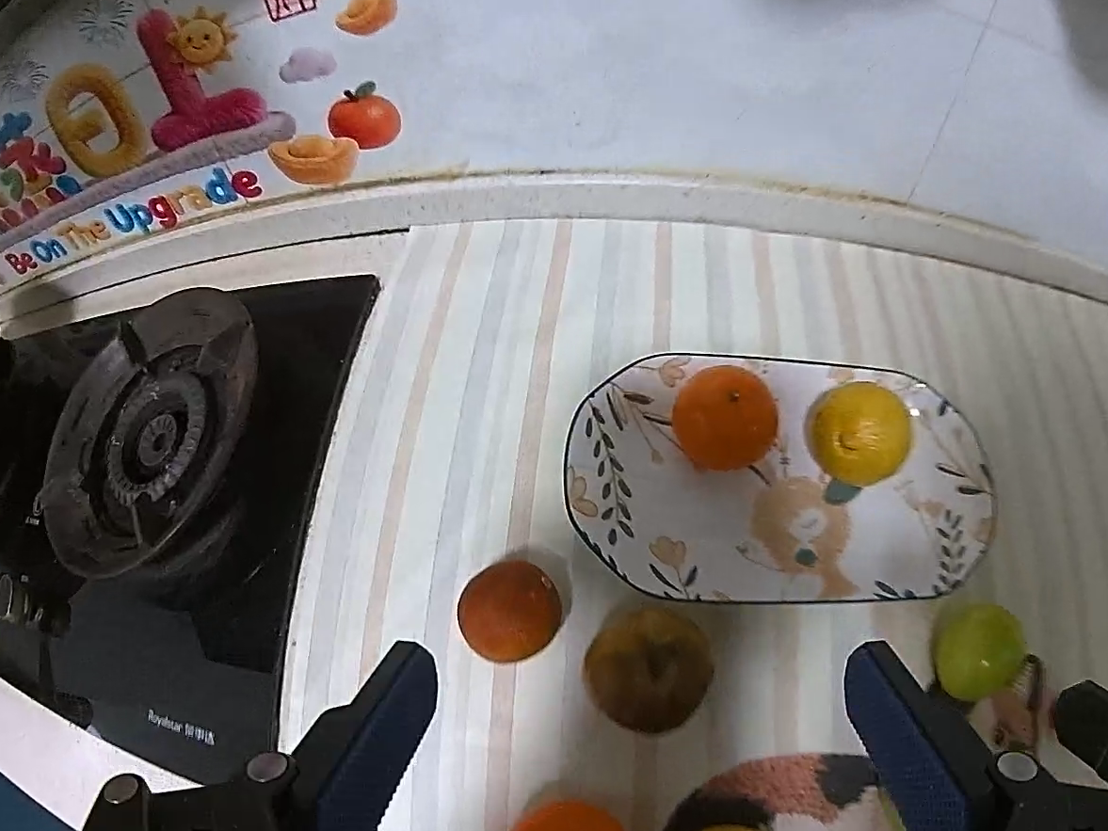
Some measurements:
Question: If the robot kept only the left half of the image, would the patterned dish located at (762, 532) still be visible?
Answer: No

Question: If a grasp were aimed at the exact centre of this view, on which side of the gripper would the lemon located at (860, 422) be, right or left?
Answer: Right

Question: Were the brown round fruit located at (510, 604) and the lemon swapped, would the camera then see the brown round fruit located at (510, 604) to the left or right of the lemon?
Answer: Right

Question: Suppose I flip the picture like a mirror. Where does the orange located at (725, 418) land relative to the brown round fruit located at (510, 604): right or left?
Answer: Left

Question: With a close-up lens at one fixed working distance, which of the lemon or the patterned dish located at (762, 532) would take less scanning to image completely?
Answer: The lemon

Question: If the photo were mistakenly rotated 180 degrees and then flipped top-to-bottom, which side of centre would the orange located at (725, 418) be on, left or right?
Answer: Left

